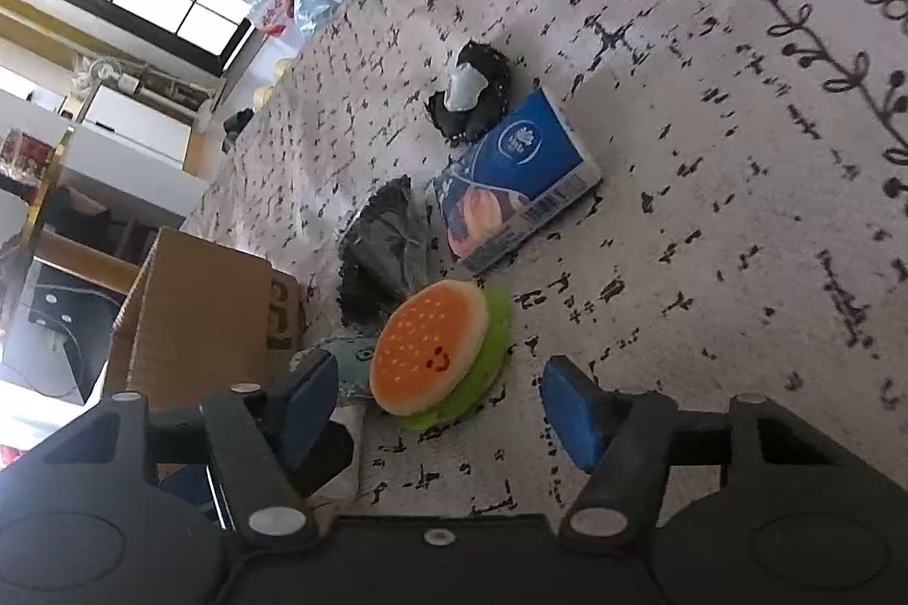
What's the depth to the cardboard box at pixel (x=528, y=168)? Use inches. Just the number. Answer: 8.3
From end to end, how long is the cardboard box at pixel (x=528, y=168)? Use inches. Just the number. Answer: 2.7
